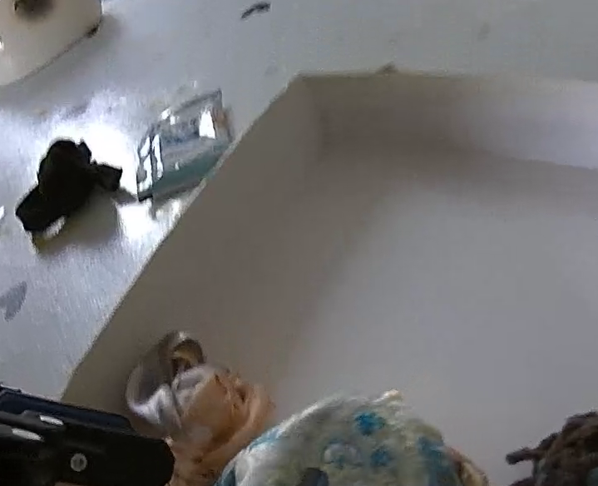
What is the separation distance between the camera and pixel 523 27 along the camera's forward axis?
0.424 m

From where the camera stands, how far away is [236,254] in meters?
0.310

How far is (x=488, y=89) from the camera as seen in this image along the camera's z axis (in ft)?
0.973

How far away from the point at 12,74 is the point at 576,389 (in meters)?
0.692

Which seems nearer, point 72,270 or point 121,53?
point 72,270

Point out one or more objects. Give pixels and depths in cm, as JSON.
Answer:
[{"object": "silver satin scrunchie", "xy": [171, 385], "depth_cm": 23.6}, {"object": "shallow white box", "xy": [579, 136], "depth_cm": 28.6}, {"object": "blue-flowered scrunchie", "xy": [363, 460], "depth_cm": 16.6}]

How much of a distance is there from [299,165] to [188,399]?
0.553ft

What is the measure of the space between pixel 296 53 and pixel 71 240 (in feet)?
0.745

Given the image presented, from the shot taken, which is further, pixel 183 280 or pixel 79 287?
pixel 79 287

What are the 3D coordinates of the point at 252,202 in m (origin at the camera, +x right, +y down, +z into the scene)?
(-0.024, -0.021, 0.320)

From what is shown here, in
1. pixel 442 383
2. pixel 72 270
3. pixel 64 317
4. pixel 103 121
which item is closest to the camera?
pixel 442 383

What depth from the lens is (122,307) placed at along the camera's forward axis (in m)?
0.251

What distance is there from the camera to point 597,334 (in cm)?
22.6

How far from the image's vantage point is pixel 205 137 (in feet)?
1.334

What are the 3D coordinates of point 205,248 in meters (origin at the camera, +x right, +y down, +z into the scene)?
(-0.044, 0.002, 0.293)

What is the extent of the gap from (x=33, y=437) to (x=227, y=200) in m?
0.191

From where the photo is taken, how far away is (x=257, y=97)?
1.469 feet

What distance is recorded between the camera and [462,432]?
0.214m
